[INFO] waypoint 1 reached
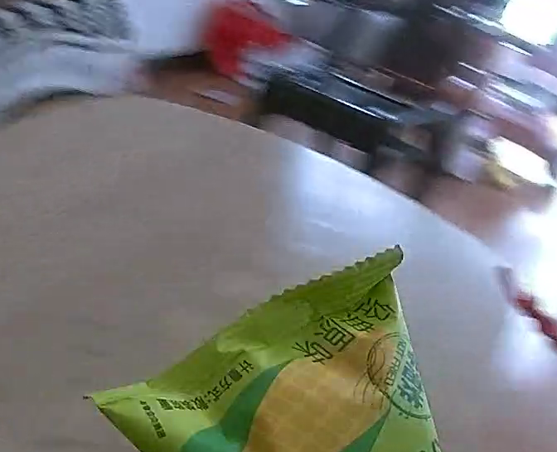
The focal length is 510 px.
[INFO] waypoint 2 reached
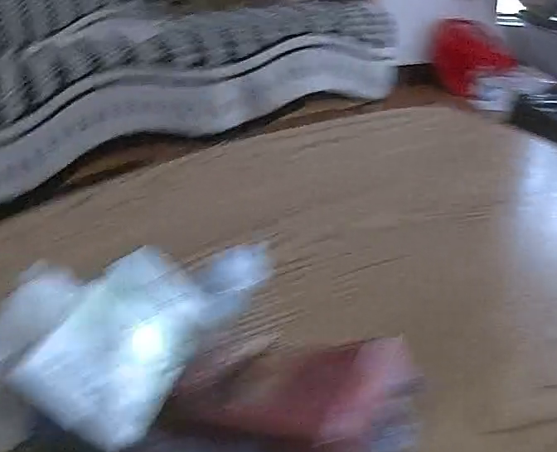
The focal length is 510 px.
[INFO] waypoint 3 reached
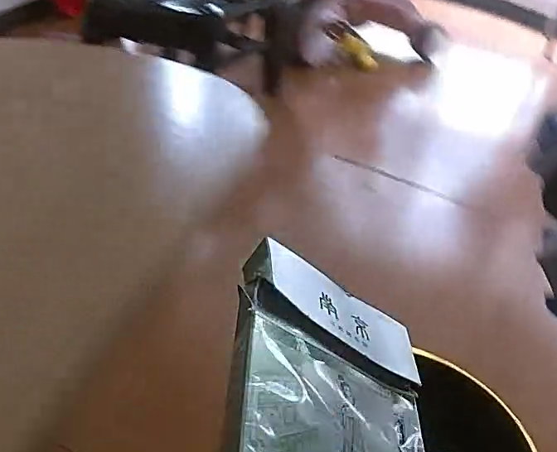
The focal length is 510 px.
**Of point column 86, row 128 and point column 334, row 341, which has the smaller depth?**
Point column 334, row 341

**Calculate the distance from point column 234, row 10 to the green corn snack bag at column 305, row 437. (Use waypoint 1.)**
Roughly 229.4 centimeters

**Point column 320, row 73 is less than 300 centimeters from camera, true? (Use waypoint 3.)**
Yes

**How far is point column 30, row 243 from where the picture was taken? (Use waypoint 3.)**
Roughly 18.7 centimeters

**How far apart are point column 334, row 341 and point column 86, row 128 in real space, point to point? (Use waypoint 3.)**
Roughly 19.6 centimeters

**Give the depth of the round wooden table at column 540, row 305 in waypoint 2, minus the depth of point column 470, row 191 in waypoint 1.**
-121.7 centimeters

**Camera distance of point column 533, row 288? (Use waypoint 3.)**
Roughly 85.1 centimeters

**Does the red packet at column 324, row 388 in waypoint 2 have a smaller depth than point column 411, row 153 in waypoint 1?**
Yes

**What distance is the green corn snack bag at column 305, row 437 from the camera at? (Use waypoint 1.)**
Roughly 8.6 centimeters

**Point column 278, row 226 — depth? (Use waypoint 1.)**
Roughly 33.9 centimeters

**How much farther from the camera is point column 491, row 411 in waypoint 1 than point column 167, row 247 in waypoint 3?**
3.1 centimeters

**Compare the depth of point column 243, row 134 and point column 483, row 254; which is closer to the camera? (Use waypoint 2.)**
Point column 483, row 254

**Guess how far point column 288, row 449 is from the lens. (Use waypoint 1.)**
Roughly 8.4 centimeters

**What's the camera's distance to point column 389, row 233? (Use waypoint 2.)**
Roughly 37.5 centimeters

